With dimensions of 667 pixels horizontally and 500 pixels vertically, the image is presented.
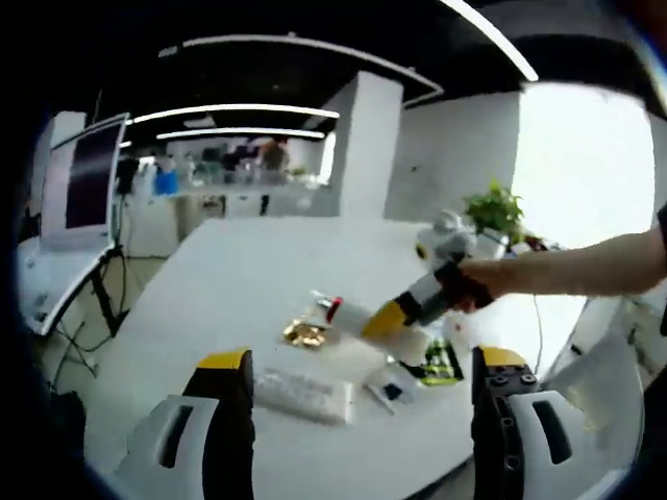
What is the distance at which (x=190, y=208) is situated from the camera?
7.608 ft

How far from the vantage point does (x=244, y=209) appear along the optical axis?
6.786 ft

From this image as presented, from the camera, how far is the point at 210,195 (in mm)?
1948

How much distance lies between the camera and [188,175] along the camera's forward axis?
132.62 inches

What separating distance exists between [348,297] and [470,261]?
27.3cm

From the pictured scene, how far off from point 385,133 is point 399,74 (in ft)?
3.054

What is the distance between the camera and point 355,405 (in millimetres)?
223

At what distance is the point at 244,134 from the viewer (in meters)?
3.930

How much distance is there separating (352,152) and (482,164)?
160.9 cm

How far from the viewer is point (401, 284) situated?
54.9 centimetres

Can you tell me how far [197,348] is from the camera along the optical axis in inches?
9.64

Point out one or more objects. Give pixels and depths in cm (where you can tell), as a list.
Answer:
- small sachet [388, 391]: 24.7 cm
- ribbed white bottle [302, 394]: 21.0 cm
- potted plant [495, 209]: 87.9 cm
- monitor [88, 177]
- pouch [442, 363]: 29.9 cm

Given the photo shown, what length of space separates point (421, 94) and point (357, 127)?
1.280 metres

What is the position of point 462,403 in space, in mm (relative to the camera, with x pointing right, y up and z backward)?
(147, -200, -226)

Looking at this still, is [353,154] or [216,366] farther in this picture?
[353,154]

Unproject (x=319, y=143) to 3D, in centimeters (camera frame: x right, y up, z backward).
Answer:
(-81.9, 267.1, -467.2)

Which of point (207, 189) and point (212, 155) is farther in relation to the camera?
point (212, 155)

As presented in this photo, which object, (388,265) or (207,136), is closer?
(388,265)
